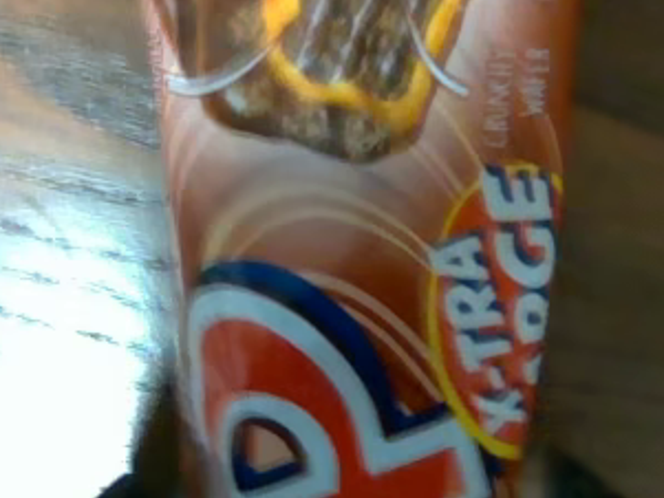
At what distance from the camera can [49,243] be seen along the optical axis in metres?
0.087

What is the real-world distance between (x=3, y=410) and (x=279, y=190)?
2.14 inches

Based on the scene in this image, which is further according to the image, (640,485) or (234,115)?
(640,485)

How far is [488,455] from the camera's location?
73mm

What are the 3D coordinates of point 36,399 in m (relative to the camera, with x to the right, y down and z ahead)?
(-0.038, 0.020, 0.092)

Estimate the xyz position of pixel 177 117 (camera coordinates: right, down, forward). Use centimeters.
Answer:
(-1.4, -1.2, 6.6)

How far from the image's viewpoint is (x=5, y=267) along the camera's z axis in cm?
8.8

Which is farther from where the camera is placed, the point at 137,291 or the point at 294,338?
the point at 137,291

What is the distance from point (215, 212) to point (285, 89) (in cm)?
1.3

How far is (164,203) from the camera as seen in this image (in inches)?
3.38

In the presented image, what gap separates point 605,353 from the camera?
92mm

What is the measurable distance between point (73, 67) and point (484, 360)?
0.055 metres

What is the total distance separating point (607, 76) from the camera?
0.271 feet

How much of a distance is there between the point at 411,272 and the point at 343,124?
0.015 meters

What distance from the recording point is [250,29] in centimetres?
6.2

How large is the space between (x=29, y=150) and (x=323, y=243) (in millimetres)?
41

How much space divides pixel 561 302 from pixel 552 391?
0.012m

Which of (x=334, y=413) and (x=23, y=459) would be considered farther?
(x=23, y=459)

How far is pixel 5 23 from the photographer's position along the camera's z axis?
8.0 centimetres

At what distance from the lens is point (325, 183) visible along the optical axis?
6.4 cm

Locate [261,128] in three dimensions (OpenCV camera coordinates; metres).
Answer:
(-0.006, -0.011, 0.064)
